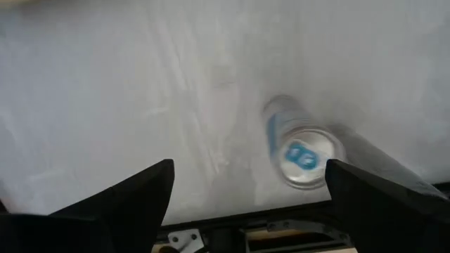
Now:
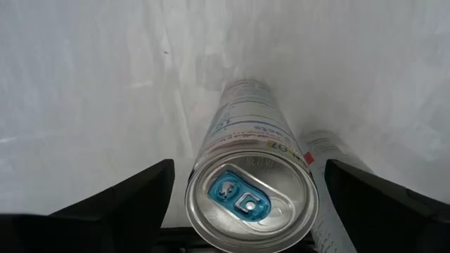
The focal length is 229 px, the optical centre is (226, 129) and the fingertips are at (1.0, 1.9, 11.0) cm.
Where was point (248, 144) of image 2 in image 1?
[302, 128]
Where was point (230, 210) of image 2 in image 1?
[299, 166]
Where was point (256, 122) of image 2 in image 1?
[300, 118]
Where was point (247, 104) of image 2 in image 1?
[291, 110]
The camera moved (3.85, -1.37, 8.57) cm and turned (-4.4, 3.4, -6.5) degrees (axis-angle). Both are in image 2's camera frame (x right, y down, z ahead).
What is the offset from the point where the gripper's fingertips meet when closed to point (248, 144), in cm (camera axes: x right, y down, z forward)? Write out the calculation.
Same point in image 1: (302, 128)
Lens distortion: small
With the camera's turn undone = (302, 128) rotated by (4.4, -3.4, 6.5) degrees = (288, 118)
Shift in x = 288 - 248 = 40 px
Pixels from centre = 288 - 226 = 62 px
Depth = (focal length * move right - pixels from centre * move ahead) / shift = (229 * 3.85 - 62 * 8.57) / 40 = (881.65 - 531.34) / 40 = 350.31 / 40 = 8.8 cm
Right of the camera = (x - centre x) * depth / focal length = (248 - 226) * 8.8 / 229 = 0.8 cm
Down from the camera = (y - centre y) * depth / focal length = (144 - 129) * 8.8 / 229 = 0.6 cm
Offset = (right, down, depth) - fingertips = (0.8, 0.6, 8.8) - (1.0, 1.9, 11.0) = (-0.2, -1.3, -2.2) cm
If I closed now, would that point be between the fingertips? no
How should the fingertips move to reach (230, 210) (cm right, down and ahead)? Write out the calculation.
Same point in image 1: (299, 166)
Lens distortion: small
With the camera's turn undone = (299, 166) rotated by (4.4, -3.4, 6.5) degrees = (280, 155)
Shift in y = 155 - 210 = -55 px
Pixels from centre = 155 - 129 = 26 px
Depth = (focal length * move down - pixels from centre * move ahead) / shift = (229 * (-1.37) - 26 * 8.57) / (-55) = (-313.73 - 222.82) / (-55) = -536.55 / (-55) = 9.8 cm
Right of the camera = (x - centre x) * depth / focal length = (230 - 226) * 9.8 / 229 = 0.2 cm
Down from the camera = (y - centre y) * depth / focal length = (210 - 129) * 9.8 / 229 = 3.5 cm
Offset = (right, down, depth) - fingertips = (0.2, 3.5, 9.8) - (1.0, 1.9, 11.0) = (-0.8, 1.6, -1.2) cm
If I closed now, would that point be between the fingertips? maybe
